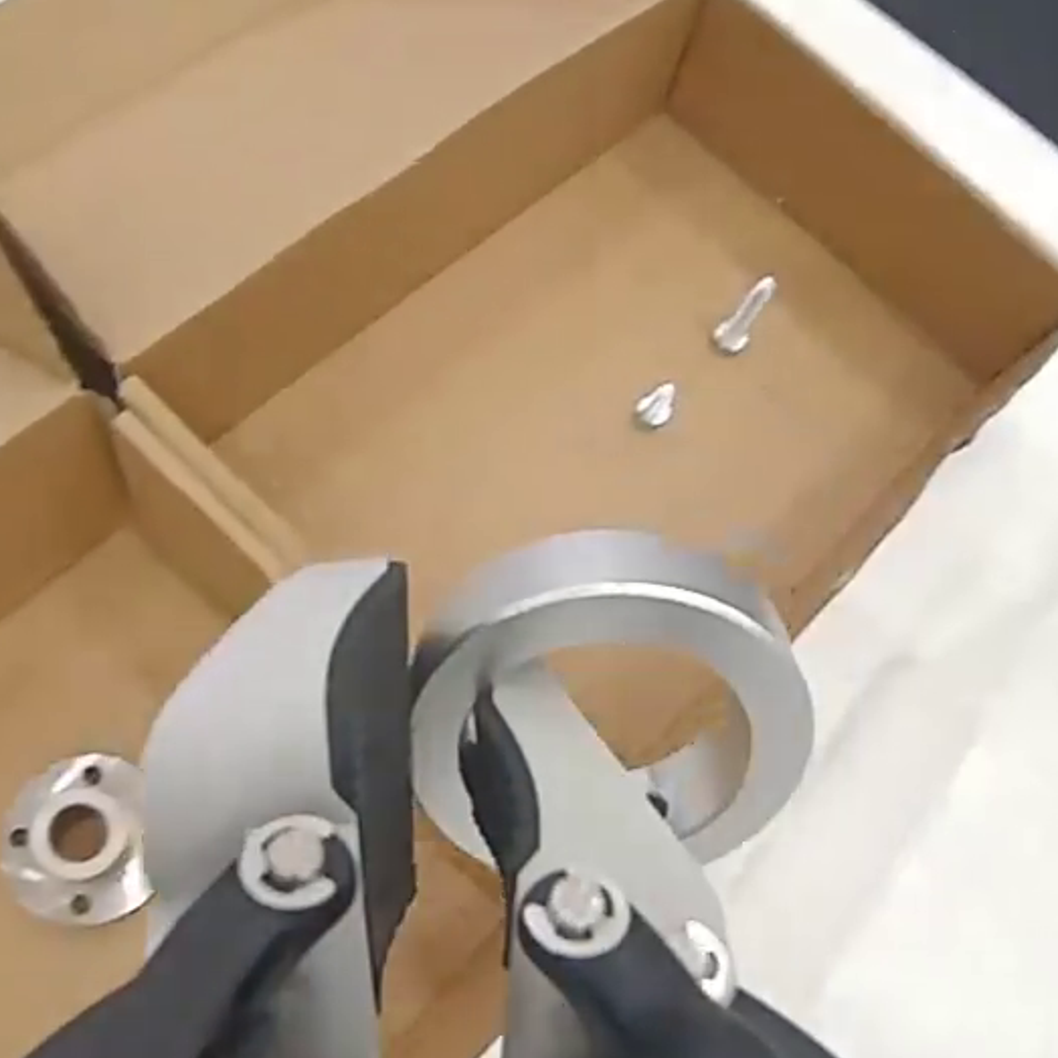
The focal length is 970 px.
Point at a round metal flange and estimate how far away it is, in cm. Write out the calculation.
Location: (75, 822)
Edges: (66, 759), (79, 924)
Size in the image = √((79 - 66)² + (924 - 759)²) = 166 px
Actual size ≈ 5.4 cm
Depth = focal length · actual size / size in the image = 970 · 5.4 / 166 = 31.6 cm
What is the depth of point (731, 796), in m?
0.138
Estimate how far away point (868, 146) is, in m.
0.406
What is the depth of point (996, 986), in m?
0.358
